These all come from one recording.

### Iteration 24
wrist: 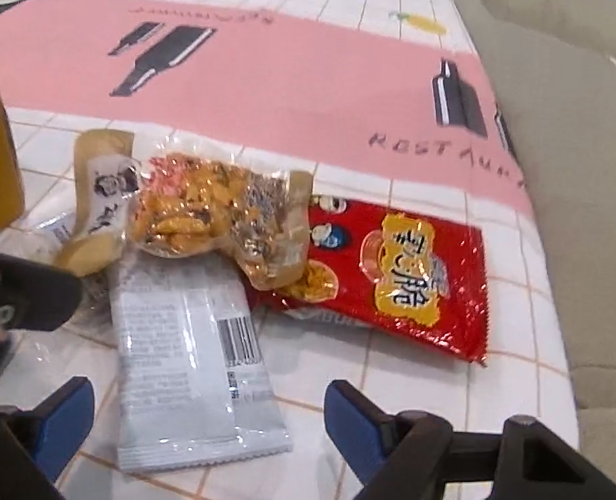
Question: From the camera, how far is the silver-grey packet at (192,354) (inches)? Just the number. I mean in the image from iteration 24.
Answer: 7.0


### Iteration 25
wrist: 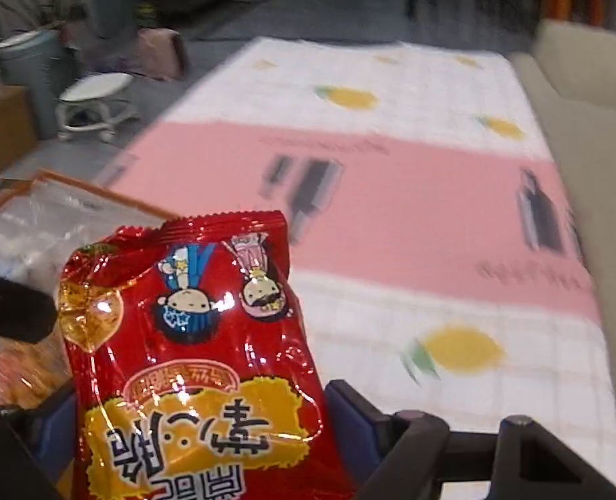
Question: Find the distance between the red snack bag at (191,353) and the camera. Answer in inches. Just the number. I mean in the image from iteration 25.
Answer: 4.5

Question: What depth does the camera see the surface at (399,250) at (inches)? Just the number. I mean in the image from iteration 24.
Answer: 8.8

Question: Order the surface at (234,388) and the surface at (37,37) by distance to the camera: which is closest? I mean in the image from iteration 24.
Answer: surface at (234,388)

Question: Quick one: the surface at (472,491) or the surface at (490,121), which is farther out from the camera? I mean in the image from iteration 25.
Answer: surface at (490,121)

